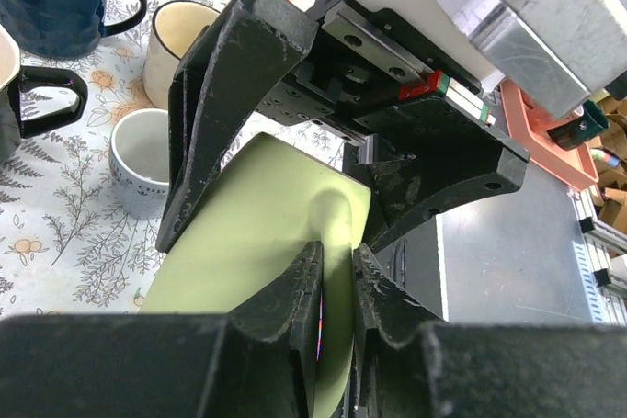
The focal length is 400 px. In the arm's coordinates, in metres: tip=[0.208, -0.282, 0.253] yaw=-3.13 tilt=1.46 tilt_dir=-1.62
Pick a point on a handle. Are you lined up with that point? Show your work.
Handle: pixel (341, 280)
Where the gripper would land, going straight down: (336, 251)
Gap right in the image ≈ -0.003 m
Gap up in the image ≈ -0.016 m
Image right, in the arm's axes = (cos(yaw), sin(yaw)) = (cos(-3.13), sin(-3.13)) = (-1.000, -0.012)
Image up, in the arm's axes = (-sin(yaw), cos(yaw)) = (0.012, -1.000)
Move = gap right × image right + gap up × image up = -0.003 × (-1.000, -0.012) + (-0.016) × (0.012, -1.000) = (0.003, 0.016) m
Goal = tip + move = (0.208, -0.282) + (0.003, 0.016) = (0.211, -0.266) m
Distance to move = √(0.003² + 0.016²) = 0.016 m
Lined up (within 0.02 m)? 0.016 < 0.02, so yes
